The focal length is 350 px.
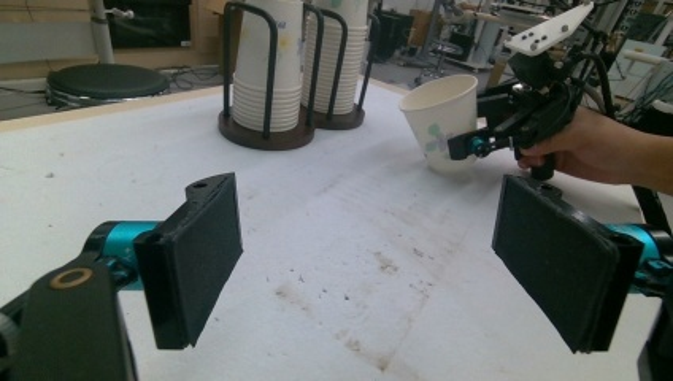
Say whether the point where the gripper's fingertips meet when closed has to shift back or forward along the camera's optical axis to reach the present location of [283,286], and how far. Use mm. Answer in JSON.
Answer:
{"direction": "forward", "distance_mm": 95}

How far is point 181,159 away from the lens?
12.29 inches

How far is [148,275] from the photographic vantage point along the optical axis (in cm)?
6.7

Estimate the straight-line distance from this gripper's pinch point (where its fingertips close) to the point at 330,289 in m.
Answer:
0.11

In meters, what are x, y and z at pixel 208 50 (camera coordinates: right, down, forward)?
(-1.045, -1.146, 2.795)

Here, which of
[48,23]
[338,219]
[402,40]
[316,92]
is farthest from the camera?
[402,40]

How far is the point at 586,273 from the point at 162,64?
302.4 centimetres

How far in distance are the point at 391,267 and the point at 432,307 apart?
3.8cm

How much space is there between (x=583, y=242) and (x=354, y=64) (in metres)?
0.38

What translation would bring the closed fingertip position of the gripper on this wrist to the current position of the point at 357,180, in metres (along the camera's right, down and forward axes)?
(0.011, -0.017, 0.221)

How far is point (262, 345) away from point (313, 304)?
0.04 m

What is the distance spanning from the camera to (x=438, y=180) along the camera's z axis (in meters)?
0.36

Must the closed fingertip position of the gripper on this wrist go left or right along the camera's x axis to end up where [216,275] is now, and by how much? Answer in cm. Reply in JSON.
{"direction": "left", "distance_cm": 4.0}

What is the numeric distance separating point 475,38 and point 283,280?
463.2cm

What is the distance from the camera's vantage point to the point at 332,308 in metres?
0.20

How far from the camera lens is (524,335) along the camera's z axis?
0.21m

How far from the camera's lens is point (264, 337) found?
17.8cm

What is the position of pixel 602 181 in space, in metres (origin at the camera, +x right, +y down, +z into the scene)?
(0.277, -0.009, 0.356)

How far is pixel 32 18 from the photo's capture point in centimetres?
163.5

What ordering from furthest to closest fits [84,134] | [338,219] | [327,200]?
1. [84,134]
2. [327,200]
3. [338,219]

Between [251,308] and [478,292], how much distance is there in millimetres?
148

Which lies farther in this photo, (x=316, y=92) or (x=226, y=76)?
(x=316, y=92)

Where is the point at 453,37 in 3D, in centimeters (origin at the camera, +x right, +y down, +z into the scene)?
(138.7, -182.8, 409.1)

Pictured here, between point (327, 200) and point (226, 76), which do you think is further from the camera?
point (226, 76)

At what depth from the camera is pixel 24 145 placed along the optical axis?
290mm

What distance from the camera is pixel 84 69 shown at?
1075mm

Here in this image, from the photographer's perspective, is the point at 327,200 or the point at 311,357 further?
the point at 327,200
